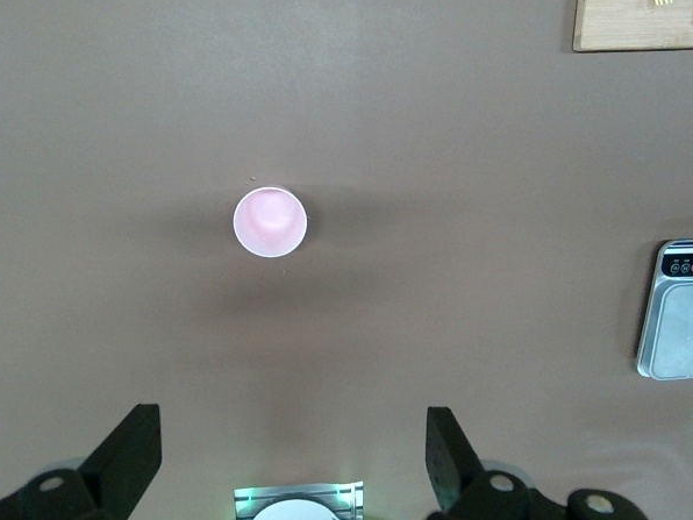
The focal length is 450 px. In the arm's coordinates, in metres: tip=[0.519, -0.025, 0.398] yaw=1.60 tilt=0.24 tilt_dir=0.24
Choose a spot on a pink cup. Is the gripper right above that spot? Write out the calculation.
Pink cup: at (270, 220)
Going straight down, the gripper lands at: (297, 193)
Offset right in the image ≈ -0.034 m
Offset up in the image ≈ -0.029 m
Image right, in the arm's axes = (cos(yaw), sin(yaw)) = (cos(1.60), sin(1.60)) = (-0.029, 1.000)
Image up, in the arm's axes = (-sin(yaw), cos(yaw)) = (-1.000, -0.029)
Move = offset right × image right + offset up × image up = -0.034 × (-0.029, 1.000) + (-0.029) × (-1.000, -0.029) = (0.030, -0.033) m
Target = tip + move = (0.519, -0.025) + (0.030, -0.033) = (0.549, -0.058) m
Length of the move = √(0.030² + (-0.033)²) = 0.045 m
Lined up (within 0.02 m)? 0.045 ≥ 0.02, so no
